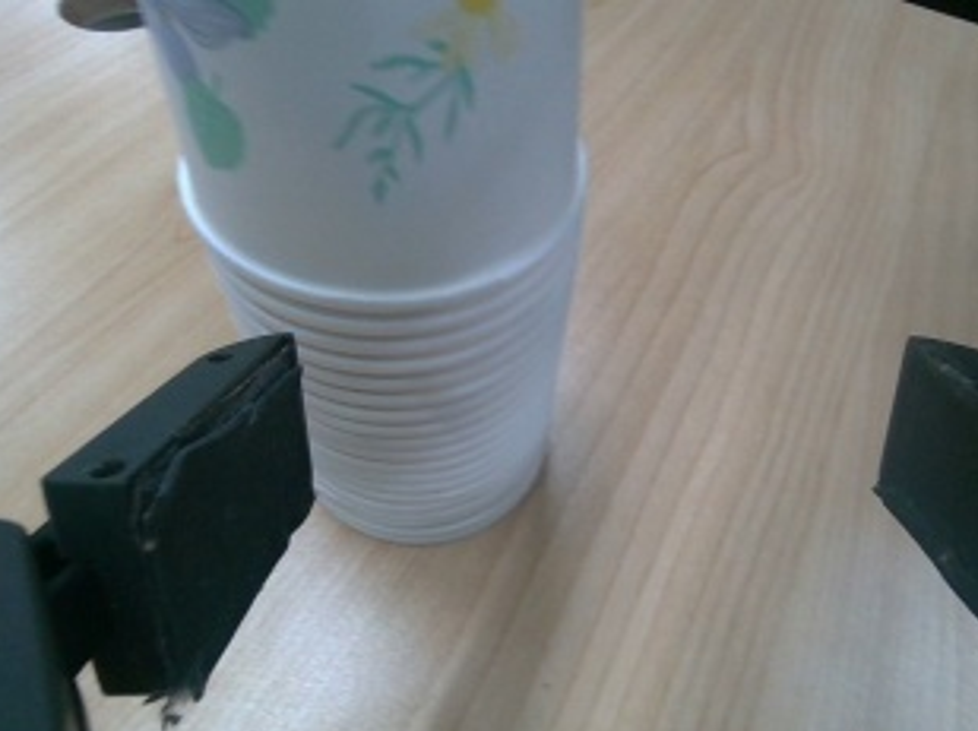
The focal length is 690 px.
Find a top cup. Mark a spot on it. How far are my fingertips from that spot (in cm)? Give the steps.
Where the fingertips would meet: pixel (615, 392), depth ≈ 11.2 cm
Top cup: pixel (375, 115), depth ≈ 8.6 cm
Forward = object depth - fingertip depth = 8.6 - 11.2 = -2.6 cm
Right of the fingertips ≈ -3.2 cm
Down from the fingertips ≈ -3.5 cm
Total distance = sqrt(forward^2 + right^2 + down^2) = sqrt((-2.6)^2 + (-3.2)^2 + (-3.5)^2) = 5.4 cm
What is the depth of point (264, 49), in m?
0.08
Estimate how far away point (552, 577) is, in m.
0.18
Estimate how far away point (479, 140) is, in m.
0.09
